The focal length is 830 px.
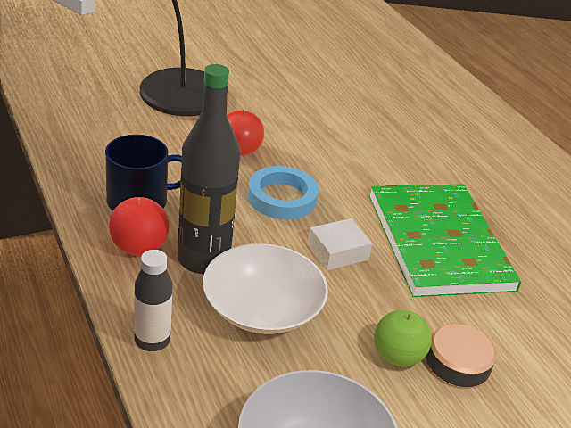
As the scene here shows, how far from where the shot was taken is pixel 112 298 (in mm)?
1110

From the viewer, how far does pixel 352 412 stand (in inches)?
38.29

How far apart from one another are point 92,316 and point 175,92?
563 mm

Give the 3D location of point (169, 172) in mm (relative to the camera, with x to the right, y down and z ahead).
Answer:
(-187, -67, 1349)

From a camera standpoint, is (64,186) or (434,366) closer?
(434,366)

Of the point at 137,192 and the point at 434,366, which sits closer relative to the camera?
the point at 434,366

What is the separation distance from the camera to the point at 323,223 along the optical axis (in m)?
1.289

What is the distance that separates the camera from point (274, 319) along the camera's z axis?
3.631ft

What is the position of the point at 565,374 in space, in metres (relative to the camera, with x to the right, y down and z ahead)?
(0.367, 0.211, 1.092)

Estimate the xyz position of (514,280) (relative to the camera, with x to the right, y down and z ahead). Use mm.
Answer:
(330, 96, 1200)

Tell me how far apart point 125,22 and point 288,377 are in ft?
3.413

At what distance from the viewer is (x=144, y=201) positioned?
1.158 m

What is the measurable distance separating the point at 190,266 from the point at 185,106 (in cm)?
41.5

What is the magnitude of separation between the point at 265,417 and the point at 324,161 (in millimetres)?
577

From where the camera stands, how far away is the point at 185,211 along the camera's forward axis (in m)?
1.116

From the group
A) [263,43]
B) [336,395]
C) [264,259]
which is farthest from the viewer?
[263,43]

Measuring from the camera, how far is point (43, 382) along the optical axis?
1.903m

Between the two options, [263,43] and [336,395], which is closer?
[336,395]

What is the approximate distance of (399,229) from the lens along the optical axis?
1.264 meters

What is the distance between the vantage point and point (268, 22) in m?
1.832

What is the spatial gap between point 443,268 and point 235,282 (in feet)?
0.997

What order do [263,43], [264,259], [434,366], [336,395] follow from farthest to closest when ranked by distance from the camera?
[263,43] > [264,259] > [434,366] > [336,395]

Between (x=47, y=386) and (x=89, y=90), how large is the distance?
74.6 cm
